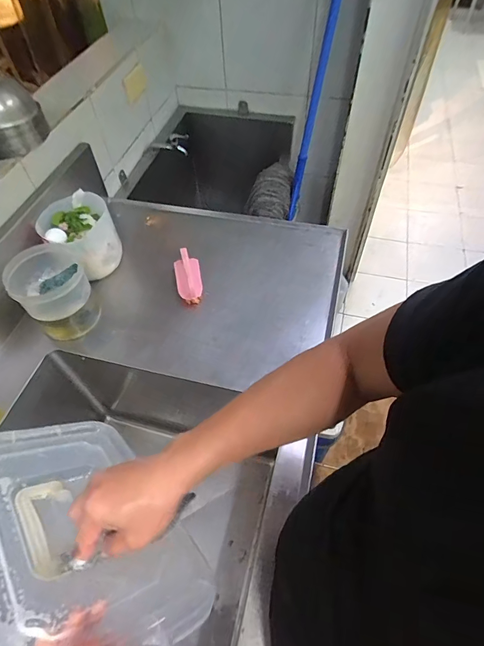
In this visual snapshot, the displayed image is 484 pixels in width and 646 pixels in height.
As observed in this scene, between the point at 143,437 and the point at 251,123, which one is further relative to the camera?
the point at 251,123

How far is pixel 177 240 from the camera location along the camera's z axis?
1.039m

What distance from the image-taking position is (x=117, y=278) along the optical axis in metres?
0.874

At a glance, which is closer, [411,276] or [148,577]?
[148,577]

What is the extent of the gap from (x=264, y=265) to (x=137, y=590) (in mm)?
690

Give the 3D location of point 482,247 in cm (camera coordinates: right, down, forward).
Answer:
(112.7, -35.4, 175.1)

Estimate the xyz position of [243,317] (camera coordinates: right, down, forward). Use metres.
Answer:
(0.003, -0.012, 0.825)

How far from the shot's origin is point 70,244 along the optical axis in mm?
798

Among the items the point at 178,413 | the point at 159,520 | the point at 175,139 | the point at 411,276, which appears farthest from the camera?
the point at 411,276

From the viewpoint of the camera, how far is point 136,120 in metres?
1.092

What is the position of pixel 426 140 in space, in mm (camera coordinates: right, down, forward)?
(836, -829, 1697)

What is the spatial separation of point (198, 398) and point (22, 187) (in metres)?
0.567

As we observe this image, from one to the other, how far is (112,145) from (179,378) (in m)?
0.695

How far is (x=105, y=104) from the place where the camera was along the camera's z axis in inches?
37.59

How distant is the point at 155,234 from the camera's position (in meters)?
1.043

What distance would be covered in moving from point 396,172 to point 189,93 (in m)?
1.024

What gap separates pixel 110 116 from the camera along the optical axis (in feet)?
3.237

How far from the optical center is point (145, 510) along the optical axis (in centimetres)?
35.3

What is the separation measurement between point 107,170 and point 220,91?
1.619 ft

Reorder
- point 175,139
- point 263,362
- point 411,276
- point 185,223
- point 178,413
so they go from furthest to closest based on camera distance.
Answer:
point 411,276 → point 175,139 → point 185,223 → point 178,413 → point 263,362

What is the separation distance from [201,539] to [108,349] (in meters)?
0.472

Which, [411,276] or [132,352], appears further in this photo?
[411,276]

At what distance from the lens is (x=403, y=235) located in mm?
1900
